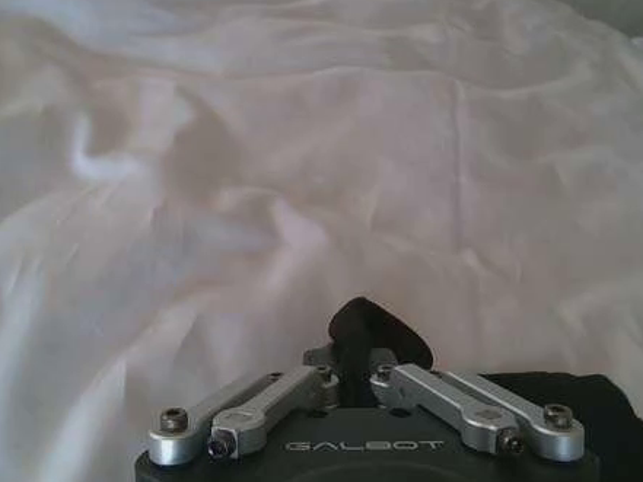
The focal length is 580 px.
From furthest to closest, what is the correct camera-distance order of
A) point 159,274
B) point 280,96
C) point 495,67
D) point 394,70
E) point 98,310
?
point 495,67, point 394,70, point 280,96, point 159,274, point 98,310

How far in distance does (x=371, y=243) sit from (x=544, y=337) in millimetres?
101

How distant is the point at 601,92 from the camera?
729mm

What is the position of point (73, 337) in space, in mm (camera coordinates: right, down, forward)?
(-80, 31, 186)

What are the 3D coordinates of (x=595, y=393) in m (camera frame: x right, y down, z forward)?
(0.122, 0.068, 0.257)

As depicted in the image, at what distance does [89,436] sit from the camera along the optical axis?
165mm

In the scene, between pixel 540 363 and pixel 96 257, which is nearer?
pixel 96 257

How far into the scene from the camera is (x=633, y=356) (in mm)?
316

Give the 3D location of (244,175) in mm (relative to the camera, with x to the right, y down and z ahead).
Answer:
(-40, -34, 298)

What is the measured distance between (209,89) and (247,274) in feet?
0.548

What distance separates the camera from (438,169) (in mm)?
373

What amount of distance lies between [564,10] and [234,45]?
960mm

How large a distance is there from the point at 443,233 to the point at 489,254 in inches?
1.15

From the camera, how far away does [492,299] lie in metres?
0.298

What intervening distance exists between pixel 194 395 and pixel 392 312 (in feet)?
0.327

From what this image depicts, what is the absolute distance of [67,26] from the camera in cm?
36.8

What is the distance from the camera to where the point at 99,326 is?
0.194 meters

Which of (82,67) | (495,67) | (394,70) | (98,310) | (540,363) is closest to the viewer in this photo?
(98,310)

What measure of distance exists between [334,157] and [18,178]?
0.566ft

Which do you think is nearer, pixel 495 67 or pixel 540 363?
pixel 540 363

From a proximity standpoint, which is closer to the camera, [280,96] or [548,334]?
[548,334]

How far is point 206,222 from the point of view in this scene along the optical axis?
0.247 m

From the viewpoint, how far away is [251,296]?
0.748ft
